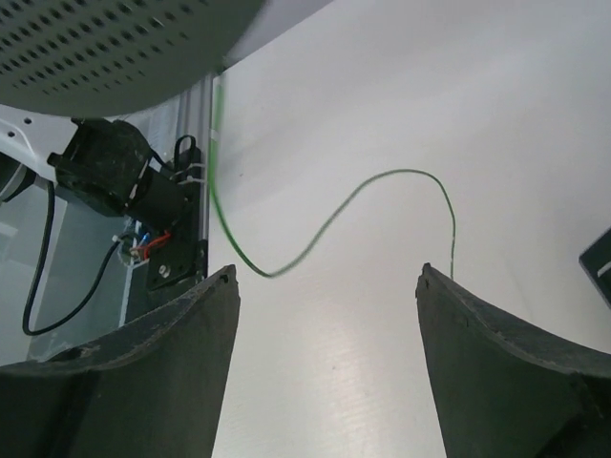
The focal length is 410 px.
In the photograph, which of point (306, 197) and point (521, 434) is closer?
point (521, 434)

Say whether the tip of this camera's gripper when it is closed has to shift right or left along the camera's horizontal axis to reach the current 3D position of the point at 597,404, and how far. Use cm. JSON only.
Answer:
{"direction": "right", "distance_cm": 2.7}

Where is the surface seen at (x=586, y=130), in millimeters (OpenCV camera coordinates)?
(215, -75, 298)

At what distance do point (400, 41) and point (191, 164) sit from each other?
30.1 centimetres

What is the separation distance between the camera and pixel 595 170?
28.2cm

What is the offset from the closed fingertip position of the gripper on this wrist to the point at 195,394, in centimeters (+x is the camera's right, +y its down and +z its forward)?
(-3.5, 2.3, -4.8)

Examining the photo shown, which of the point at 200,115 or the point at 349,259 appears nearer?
the point at 349,259

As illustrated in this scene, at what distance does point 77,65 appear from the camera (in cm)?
9.8

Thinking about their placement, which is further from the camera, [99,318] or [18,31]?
[99,318]

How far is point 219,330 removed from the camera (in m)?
0.12

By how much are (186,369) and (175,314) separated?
0.01m

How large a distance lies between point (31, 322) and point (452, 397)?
659 mm

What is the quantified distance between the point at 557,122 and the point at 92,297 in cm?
56.3

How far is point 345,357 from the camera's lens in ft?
1.06

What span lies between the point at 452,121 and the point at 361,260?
154 millimetres

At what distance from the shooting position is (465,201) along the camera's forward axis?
1.073ft

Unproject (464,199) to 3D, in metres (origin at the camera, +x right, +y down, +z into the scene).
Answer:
(0.130, -0.024, 0.328)

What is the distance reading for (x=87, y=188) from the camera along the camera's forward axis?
1.371 feet

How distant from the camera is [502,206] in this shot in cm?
30.8

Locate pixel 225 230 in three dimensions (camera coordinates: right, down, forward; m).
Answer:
(-0.089, 0.002, 0.474)

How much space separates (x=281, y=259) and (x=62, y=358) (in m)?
0.33

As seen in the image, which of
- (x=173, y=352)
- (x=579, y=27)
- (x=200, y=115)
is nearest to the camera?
(x=173, y=352)

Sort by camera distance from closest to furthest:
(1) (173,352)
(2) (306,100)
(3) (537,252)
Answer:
(1) (173,352)
(3) (537,252)
(2) (306,100)

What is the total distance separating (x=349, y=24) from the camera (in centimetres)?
52.7

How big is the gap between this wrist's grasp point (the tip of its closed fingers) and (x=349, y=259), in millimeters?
217

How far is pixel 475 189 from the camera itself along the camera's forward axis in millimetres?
327

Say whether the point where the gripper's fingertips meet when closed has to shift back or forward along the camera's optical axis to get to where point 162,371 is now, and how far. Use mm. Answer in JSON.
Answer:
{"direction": "back", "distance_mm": 67}
